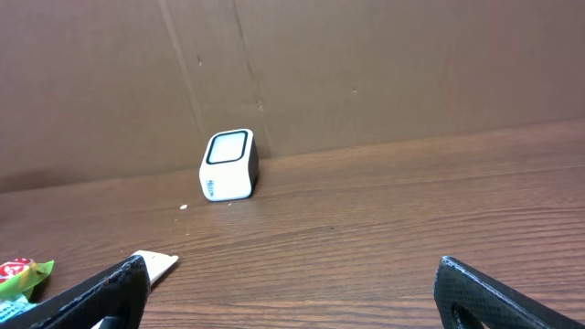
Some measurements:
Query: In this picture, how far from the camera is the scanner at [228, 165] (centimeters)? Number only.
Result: 51.3
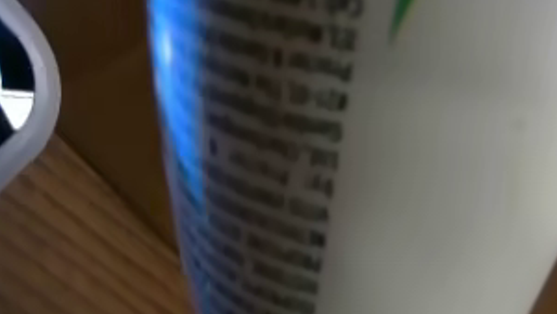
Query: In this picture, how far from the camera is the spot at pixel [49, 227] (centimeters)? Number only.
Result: 23.2
